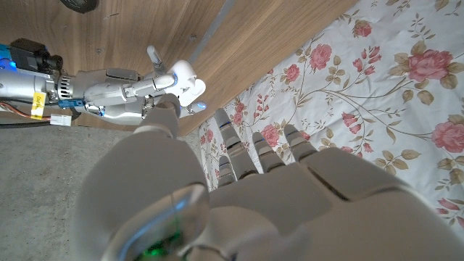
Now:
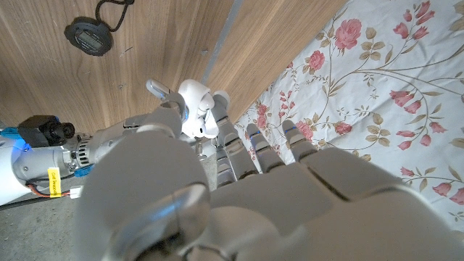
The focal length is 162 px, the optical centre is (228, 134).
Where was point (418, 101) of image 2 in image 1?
[359, 125]
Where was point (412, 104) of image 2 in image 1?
[355, 126]
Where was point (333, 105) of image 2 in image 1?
[299, 115]
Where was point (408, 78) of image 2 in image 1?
[356, 105]
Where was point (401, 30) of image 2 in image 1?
[357, 64]
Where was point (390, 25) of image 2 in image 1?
[351, 58]
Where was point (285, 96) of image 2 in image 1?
[261, 99]
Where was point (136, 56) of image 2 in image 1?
[121, 23]
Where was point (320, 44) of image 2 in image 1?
[297, 59]
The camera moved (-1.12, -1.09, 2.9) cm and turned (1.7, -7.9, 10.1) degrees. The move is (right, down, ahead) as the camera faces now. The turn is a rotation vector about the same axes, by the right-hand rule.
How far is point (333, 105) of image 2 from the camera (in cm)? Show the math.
Same point in image 1: (299, 115)
Lens distortion: small
With the camera's turn undone = (299, 115) rotated by (-1.7, 7.9, -10.1) degrees = (323, 104)
Parallax in x = 323 − 333 = -10 px
Pixels from centre = 323 − 228 = 95 px
Depth = (focal length × move right − pixels from centre × move ahead) / parallax = (162 × (-1.12) − 95 × 2.9) / (-10) = (-181.44 − 275.5) / (-10) = -456.94 / (-10) = 45.7 cm
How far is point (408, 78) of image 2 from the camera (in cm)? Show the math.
Same point in image 1: (356, 105)
Lens distortion: small, but non-square pixels can throw off triangulation
Depth ≈ 32.3 cm
